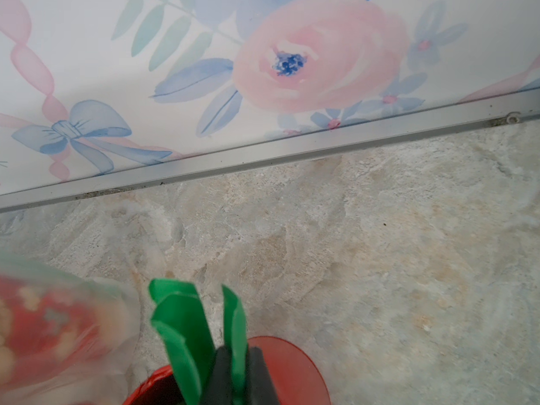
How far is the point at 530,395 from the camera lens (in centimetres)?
22.5

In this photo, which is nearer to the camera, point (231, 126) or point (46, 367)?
point (46, 367)

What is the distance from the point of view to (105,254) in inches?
13.13

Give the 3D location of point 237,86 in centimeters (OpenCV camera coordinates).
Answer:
(-3.3, -10.2, 26.9)

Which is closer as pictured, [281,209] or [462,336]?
[462,336]

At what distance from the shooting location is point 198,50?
0.231 m

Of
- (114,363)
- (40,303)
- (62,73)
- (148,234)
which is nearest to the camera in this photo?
(40,303)

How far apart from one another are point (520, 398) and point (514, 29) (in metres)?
0.257

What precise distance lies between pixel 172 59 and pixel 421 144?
242mm

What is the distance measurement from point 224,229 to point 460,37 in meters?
0.260

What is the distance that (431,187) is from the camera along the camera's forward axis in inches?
10.95

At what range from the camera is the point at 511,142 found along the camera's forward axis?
275 mm

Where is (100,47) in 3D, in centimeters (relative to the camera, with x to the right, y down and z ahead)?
(-13.8, -11.7, 22.0)

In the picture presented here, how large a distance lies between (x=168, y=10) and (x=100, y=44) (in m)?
0.066

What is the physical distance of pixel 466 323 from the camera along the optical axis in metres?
0.244

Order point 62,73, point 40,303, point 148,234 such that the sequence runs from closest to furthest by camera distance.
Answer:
point 40,303
point 62,73
point 148,234

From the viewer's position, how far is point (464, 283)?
25.2 centimetres

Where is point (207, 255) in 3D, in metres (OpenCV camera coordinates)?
(-0.069, 0.054, 0.305)

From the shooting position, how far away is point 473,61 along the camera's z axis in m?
0.268

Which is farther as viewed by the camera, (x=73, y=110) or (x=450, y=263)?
(x=73, y=110)

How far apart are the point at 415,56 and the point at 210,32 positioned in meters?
0.174

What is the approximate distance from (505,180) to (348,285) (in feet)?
0.520

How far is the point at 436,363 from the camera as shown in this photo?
24.0cm
